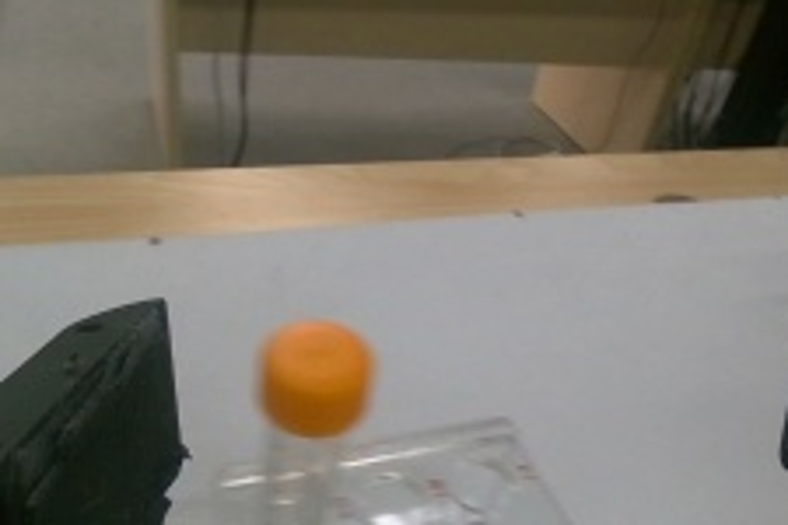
Find the true width of the orange cap seen at <316, 355>. A rough figure will do. Reply in plain English. The orange cap seen at <316, 355> is roughly 19 mm across.
Where along the depth axis is the orange cap seen at <316, 355>, counting from the camera? A rough figure will do. Reply in plain English. The orange cap seen at <316, 355> has a depth from the camera of 138 mm.
